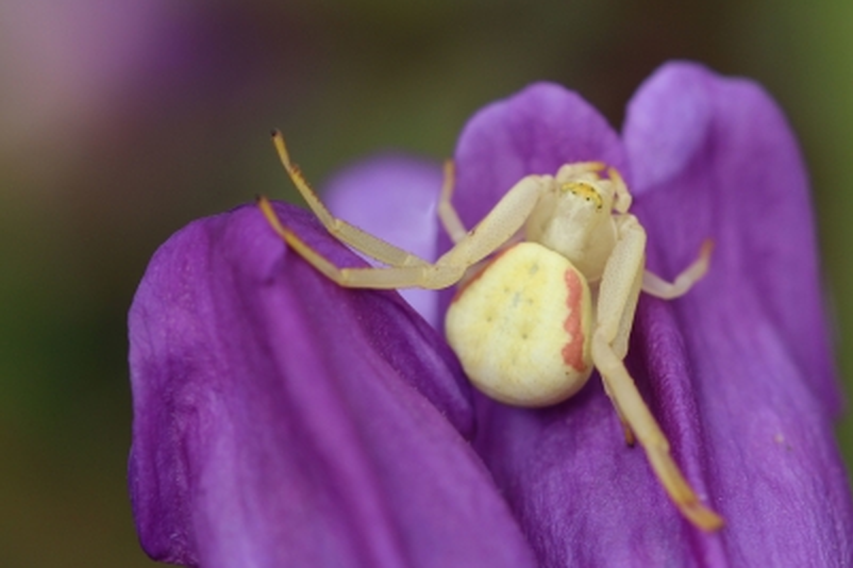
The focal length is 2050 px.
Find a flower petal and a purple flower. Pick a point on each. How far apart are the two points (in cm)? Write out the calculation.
Flower petal: pixel (741, 320), depth: about 7.7 cm
Purple flower: pixel (469, 466), depth: about 6.2 cm
Gap in the image plane: about 1.1 cm
Depth gap = 7.7 - 6.2 = 1.5 cm
Straight-line distance = sqrt(gap in the image plane^2 + depth gap^2) = sqrt(1.1^2 + 1.5^2) = 1.9 cm
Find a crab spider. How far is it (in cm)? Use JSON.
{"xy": [532, 294], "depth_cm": 6.7}
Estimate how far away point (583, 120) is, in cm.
7.7
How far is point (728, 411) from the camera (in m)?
0.072
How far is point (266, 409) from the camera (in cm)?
6.2
